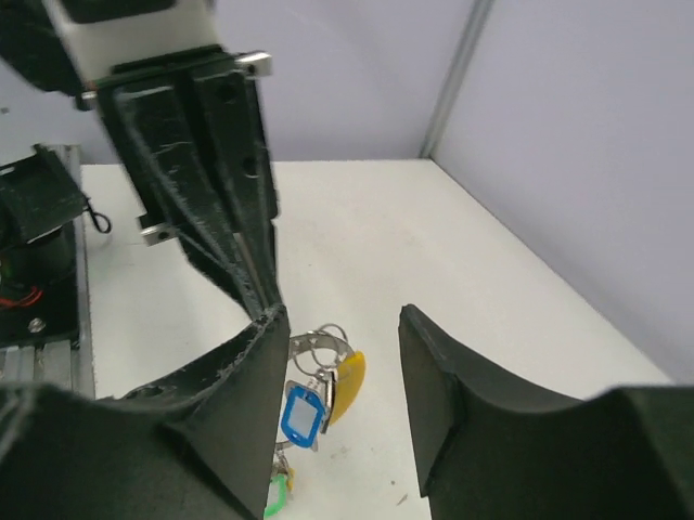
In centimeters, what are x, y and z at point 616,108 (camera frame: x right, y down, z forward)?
(40.9, -23.6, 63.8)

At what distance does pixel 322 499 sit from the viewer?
0.364 meters

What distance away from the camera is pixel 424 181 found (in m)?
0.891

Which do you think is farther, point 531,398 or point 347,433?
point 347,433

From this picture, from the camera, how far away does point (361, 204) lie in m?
0.757

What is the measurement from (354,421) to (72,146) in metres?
0.619

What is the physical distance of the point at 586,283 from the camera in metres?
0.711

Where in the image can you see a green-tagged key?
[273, 497]

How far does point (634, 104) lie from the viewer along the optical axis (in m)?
0.616

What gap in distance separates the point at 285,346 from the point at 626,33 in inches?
29.11

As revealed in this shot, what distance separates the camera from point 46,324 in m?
0.419

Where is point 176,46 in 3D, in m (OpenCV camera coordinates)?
(-0.069, -0.087, 0.167)

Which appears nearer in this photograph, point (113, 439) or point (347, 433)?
point (113, 439)

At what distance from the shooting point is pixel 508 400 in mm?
69

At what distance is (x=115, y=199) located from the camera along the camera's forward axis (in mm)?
597

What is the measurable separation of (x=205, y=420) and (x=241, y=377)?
0.022m

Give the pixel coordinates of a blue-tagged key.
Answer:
[300, 416]

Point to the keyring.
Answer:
[322,349]

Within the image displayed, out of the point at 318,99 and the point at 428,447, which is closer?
the point at 428,447

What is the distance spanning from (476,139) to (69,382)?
2.663ft
